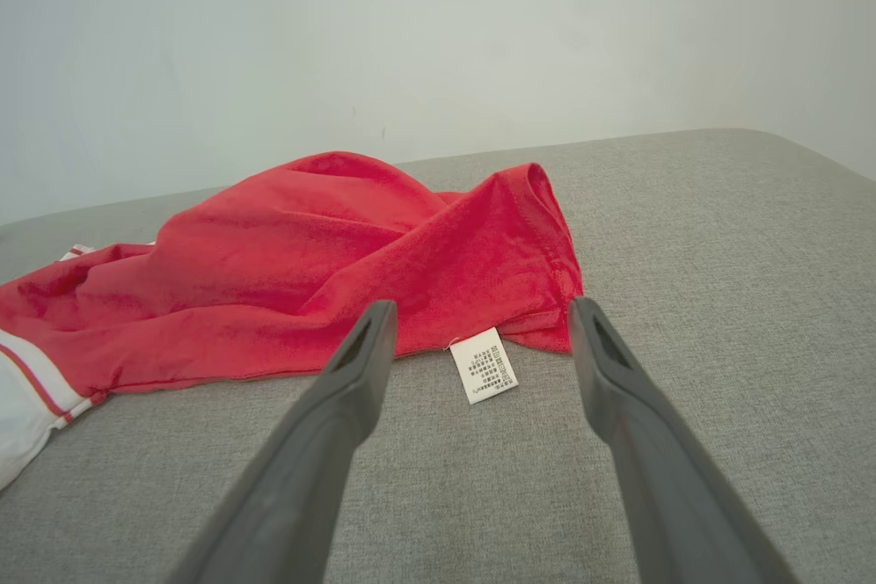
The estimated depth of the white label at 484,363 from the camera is 211 mm.
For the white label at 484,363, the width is 25 mm.
